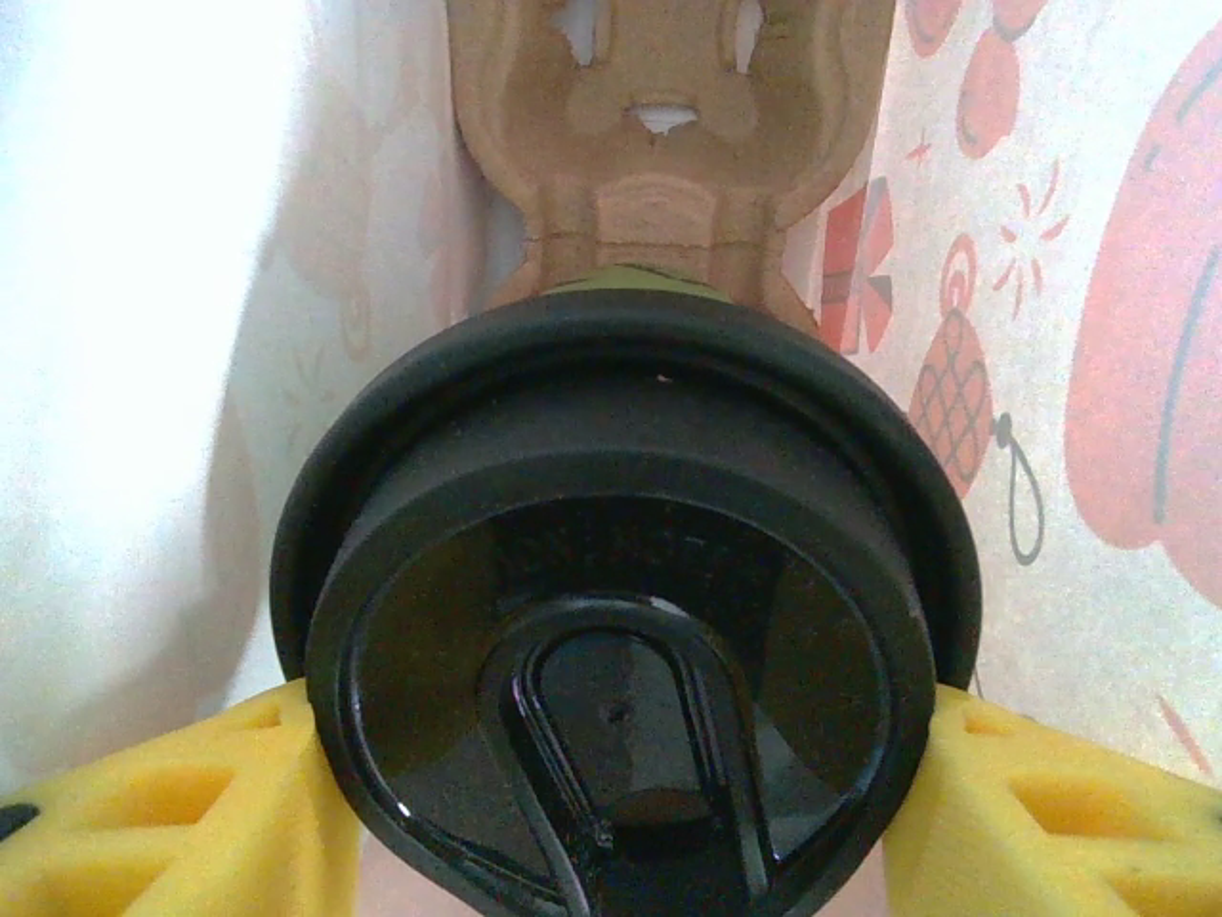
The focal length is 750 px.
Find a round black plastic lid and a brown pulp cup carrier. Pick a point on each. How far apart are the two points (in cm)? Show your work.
Round black plastic lid: at (621, 633), depth ≈ 7.8 cm
Brown pulp cup carrier: at (659, 115), depth ≈ 22.2 cm
Offset in the image plane ≈ 12.1 cm
Depth offset = 22.2 - 7.8 = 14.4 cm
Straight-line distance = √(offset in the image plane² + depth offset²) = √(12.1² + 14.4²) = 18.8 cm
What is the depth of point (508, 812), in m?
0.088
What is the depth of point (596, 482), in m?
0.069
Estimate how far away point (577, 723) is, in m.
0.083
